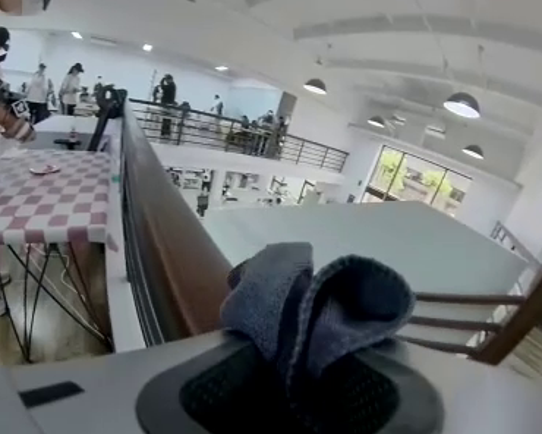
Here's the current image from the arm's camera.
In this photo, does the surface at <470, 280> lie less than 59 centimetres from the point the shot was taken from? (Y/N) -> N
In this photo, does the surface at <286, 62> lie less than 1000 centimetres from the point the shot was taken from? (Y/N) -> Y
In this photo, does the surface at <245, 342> lie less than 5 centimetres from the point the shot was taken from? (Y/N) -> N
In this photo, does the surface at <421, 49> lie less than 100 centimetres from the point the shot was taken from? (Y/N) -> N
In this photo, does the surface at <472, 337> lie less than 180 centimetres from the point the shot was taken from? (Y/N) -> Y
In this photo, does the surface at <410, 97> lie less than 300 centimetres from the point the shot was taken from? (Y/N) -> N
How far is the surface at <476, 323> from me, looking through this camera, in centimetres? -> From the look of it, the surface at <476, 323> is 91.4 centimetres from the camera.
Tell me the distance between the surface at <286, 62> and the surface at <472, 337>. [centimetres] -> The Euclidean distance from the surface at <286, 62> to the surface at <472, 337> measures 594.7 centimetres.
